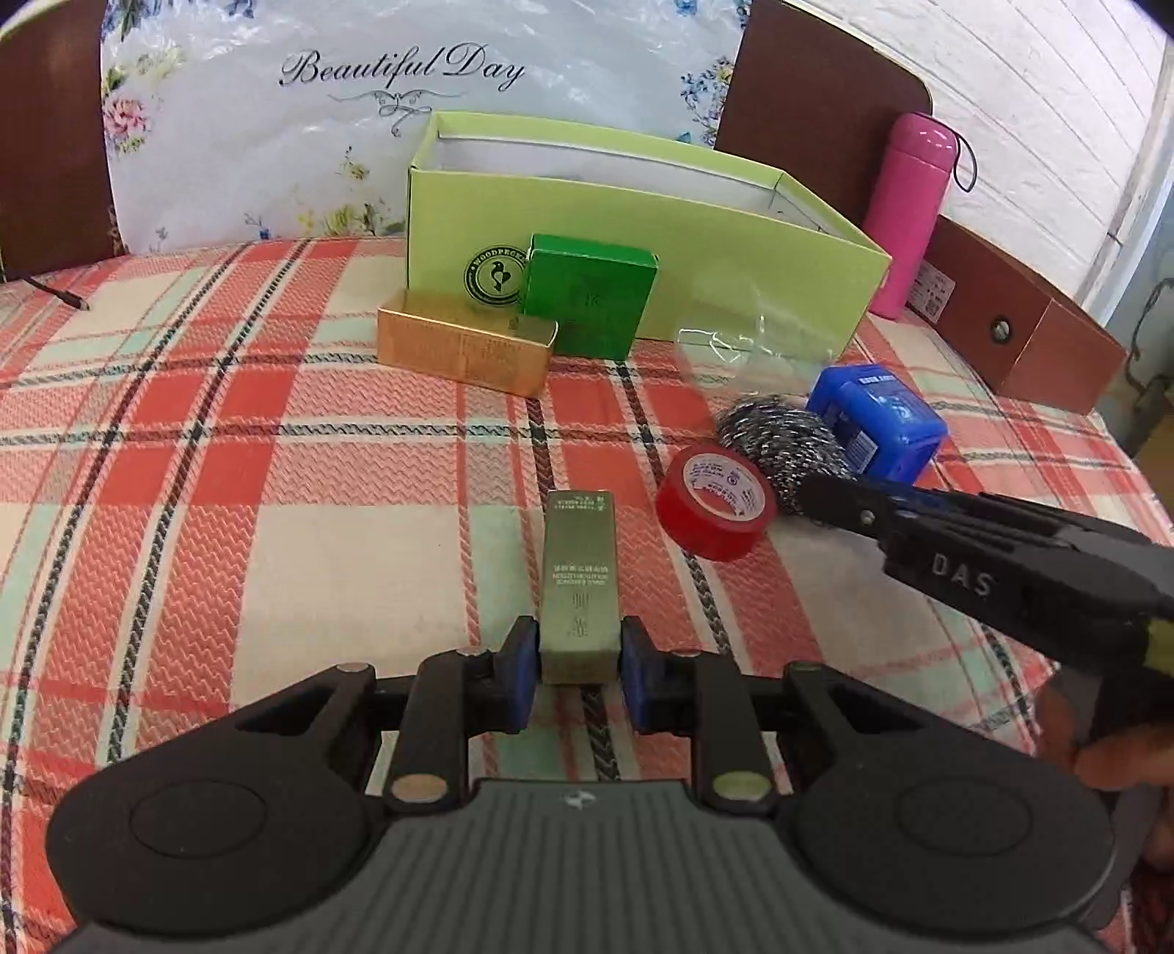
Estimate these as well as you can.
<question>Which is wider when you consider the real objects, the gold carton seen at (430, 332) or the small olive box seen at (580, 594)?</question>
<answer>gold carton</answer>
<question>Getting the light green box seen at (756, 260) to the gold carton seen at (430, 332) means moving it which way on screen, right or left?</question>
<answer>left</answer>
<question>Measured from the camera, is the small olive box seen at (580, 594) farther or closer than the gold carton seen at (430, 332)?</question>
<answer>closer</answer>
<question>In comparison with the gold carton seen at (430, 332), is the checked cloth seen at (234, 505) positioned left or right in the photo?</question>
<answer>left</answer>
<question>In the picture, does the path from the gold carton seen at (430, 332) to the small olive box seen at (580, 594) go down or up?</question>
<answer>down</answer>
<question>vertically in the picture, does the light green box seen at (756, 260) go down or up to reach the checked cloth seen at (234, 505)?</question>
<answer>down</answer>
<question>To reach the light green box seen at (756, 260), which is stationary, would the small olive box seen at (580, 594) move closer to the camera or farther from the camera?</question>
<answer>farther</answer>
